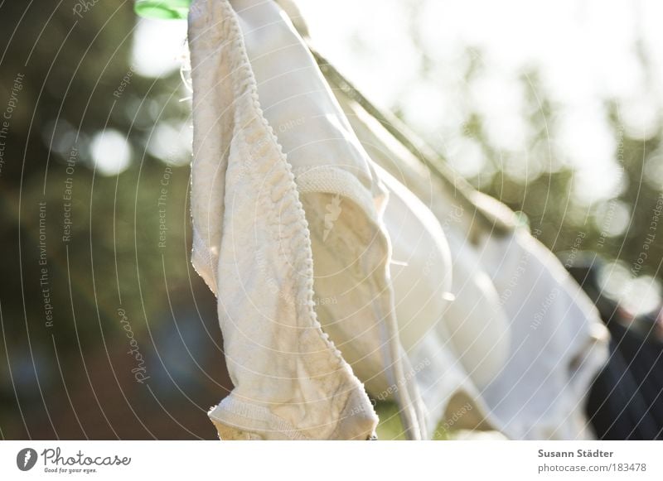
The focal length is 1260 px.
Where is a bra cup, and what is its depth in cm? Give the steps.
Location: (416, 263)
Edge pixels: (393, 177), (426, 334)
Size in pixels = sqrt((426 - 393)**2 + (334 - 177)**2) = 160 px
Actual size ~ 14.0 cm
Depth = focal length * actual size / size in pixels = 1260 * 14.0 / 160 = 110.2 cm
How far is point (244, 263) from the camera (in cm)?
99.3
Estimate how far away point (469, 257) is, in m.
1.20
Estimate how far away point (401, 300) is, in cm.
108.9
